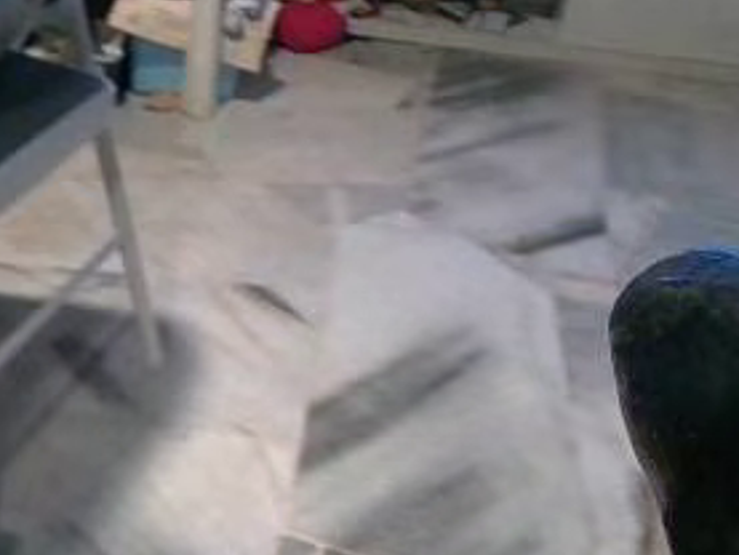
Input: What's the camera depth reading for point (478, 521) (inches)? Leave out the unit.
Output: 47.3
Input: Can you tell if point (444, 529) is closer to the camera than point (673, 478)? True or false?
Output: False.
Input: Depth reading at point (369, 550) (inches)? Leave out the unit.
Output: 45.0
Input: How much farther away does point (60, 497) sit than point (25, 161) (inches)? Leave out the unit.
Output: 6.7
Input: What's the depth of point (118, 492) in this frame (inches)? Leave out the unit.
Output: 45.0
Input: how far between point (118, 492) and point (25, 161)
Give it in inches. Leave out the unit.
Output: 15.5
